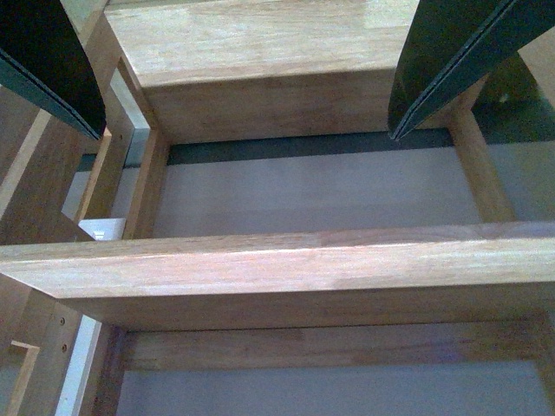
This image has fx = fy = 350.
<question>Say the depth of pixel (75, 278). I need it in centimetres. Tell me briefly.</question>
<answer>32.8 centimeters from the camera.</answer>
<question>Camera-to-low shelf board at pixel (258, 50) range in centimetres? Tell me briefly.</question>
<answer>Somewhere near 56.9 centimeters.</answer>
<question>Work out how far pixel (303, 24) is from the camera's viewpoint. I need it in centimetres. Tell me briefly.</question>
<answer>Roughly 53.2 centimeters from the viewpoint.</answer>
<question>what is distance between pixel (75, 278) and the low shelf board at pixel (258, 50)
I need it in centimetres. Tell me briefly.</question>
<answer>Somewhere around 43.7 centimeters.</answer>
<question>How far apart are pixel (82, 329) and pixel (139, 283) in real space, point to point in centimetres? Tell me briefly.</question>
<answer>Straight line: 29.2 centimeters.</answer>
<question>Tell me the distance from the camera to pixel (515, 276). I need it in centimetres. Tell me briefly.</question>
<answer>Depth: 34.7 centimeters.</answer>
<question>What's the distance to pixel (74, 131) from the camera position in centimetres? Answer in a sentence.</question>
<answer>I'd say 41.7 centimeters.</answer>
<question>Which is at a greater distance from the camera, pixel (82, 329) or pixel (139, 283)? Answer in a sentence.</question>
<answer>I think pixel (82, 329).</answer>
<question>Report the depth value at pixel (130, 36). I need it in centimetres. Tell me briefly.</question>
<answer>54.3 centimeters.</answer>
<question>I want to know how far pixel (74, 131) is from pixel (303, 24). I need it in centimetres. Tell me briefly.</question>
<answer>~36.3 centimeters</answer>
